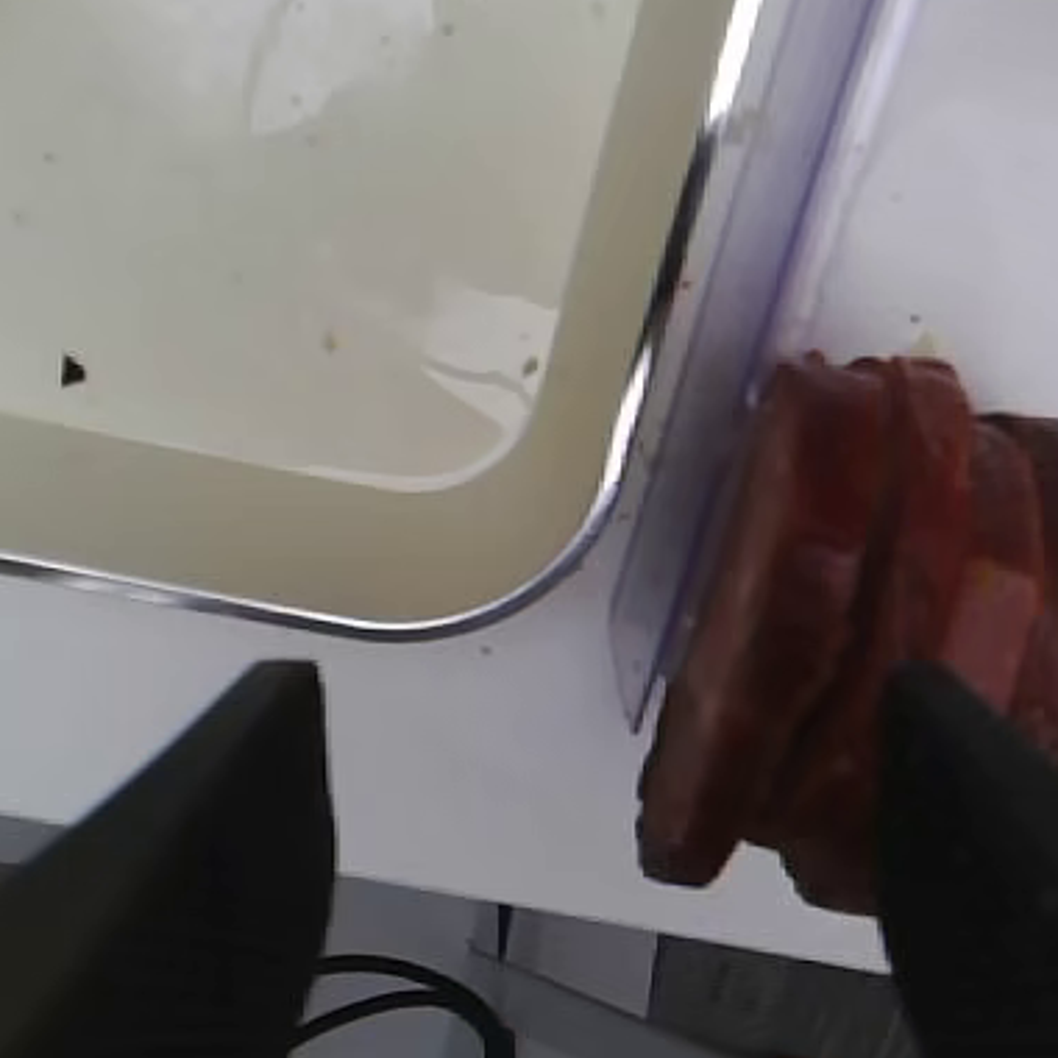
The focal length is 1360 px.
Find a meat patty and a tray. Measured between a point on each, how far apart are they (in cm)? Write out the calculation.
Meat patty: pixel (775, 625), depth ≈ 13.6 cm
Tray: pixel (204, 146), depth ≈ 18.1 cm
Gap across the image ≈ 9.0 cm
Depth gap = 18.1 - 13.6 = 4.5 cm
Distance = √(gap across the image² + depth gap²) = √(9.0² + 4.5²) = 10.1 cm
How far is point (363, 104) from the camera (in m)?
0.180
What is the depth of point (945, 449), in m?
0.145
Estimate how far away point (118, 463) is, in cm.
19.1
